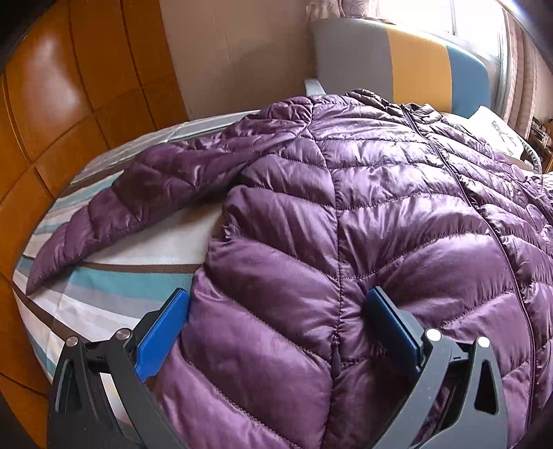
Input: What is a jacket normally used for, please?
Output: It is worn over other clothes to keep a person warm.
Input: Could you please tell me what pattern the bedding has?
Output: Stripes
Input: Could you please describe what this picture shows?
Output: A purple quilted jacket is spread out on a bed with striped bedding, with a robot gripper's two fingers in the foreground.
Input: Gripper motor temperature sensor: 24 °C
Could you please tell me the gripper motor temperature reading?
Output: The gripper motor temperature reading is 24 °C.
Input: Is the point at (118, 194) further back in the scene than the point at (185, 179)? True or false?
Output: true
